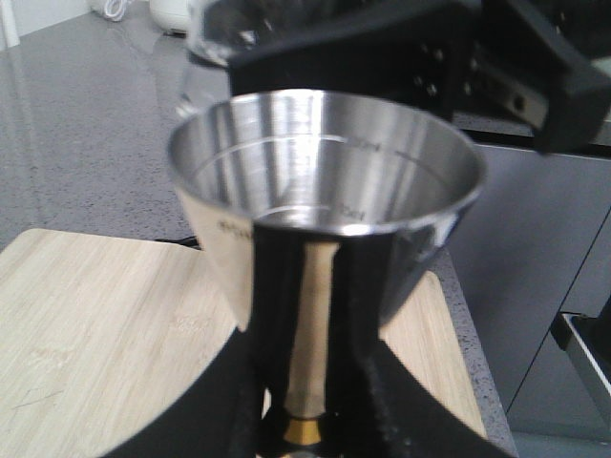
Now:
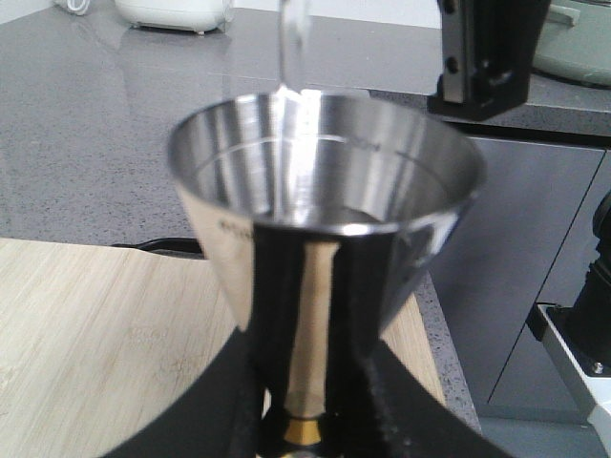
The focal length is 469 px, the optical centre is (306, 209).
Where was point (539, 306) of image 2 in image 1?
[564, 315]
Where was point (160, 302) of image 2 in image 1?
[201, 294]
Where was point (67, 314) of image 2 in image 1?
[115, 302]
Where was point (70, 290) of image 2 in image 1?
[117, 280]
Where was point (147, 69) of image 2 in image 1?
[180, 74]
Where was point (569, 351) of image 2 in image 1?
[594, 361]
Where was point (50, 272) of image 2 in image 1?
[98, 263]
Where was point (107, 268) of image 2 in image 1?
[150, 261]
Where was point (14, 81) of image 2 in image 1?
[56, 84]
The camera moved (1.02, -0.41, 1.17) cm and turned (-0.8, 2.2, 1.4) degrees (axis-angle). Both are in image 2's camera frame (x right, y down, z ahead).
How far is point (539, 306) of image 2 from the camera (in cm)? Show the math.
Match in image 1: (564, 315)
Lens distortion: small
Corrected for the turn = (564, 315) rotated by (0.8, -2.2, -1.4) degrees = (543, 300)
Parallax in y = 300 − 306 = -6 px, too small to triangulate
Depth ≈ 47.9 cm
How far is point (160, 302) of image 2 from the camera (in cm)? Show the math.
Match in image 1: (201, 294)
Lens distortion: small
Corrected for the turn = (201, 294) rotated by (0.8, -2.2, -1.4) degrees = (184, 291)
Parallax in x = 184 − 160 = 24 px
Pixels from centre = 184 − 306 = -122 px
Depth = (focal length × move right − pixels from centre × move ahead) / parallax = (469 × 1.02 − (-122) × 1.17) / 24 = (478.38 − (-142.74)) / 24 = 621.12 / 24 = 25.9 cm
